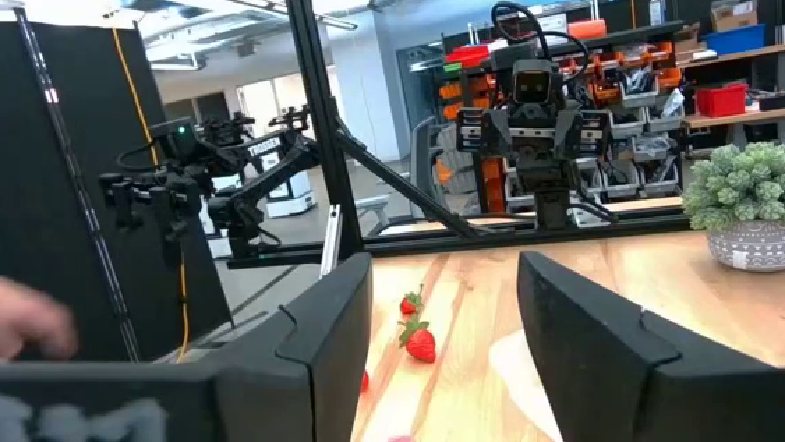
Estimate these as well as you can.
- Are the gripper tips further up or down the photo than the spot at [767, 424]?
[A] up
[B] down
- [A]
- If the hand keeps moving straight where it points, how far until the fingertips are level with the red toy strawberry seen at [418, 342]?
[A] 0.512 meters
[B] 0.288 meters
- [B]
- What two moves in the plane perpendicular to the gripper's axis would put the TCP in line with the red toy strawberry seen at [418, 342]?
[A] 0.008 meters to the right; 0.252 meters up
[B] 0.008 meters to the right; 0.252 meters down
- [B]
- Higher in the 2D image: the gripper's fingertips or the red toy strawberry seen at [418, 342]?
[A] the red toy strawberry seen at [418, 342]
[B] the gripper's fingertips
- [B]
